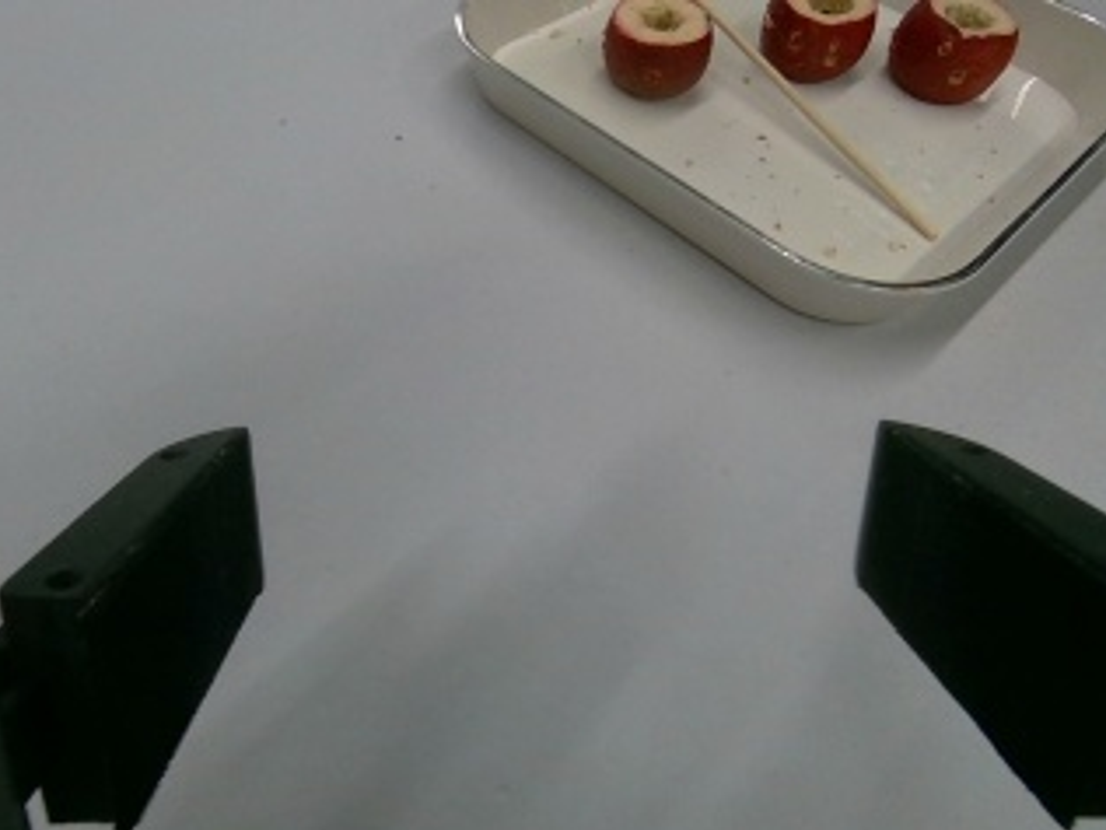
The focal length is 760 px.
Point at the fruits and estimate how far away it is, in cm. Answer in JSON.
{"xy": [656, 47], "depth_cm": 19.5}
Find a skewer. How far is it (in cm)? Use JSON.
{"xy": [831, 131], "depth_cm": 20.0}
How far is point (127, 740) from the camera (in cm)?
6.6
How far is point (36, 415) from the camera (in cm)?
15.0
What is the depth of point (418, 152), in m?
0.199
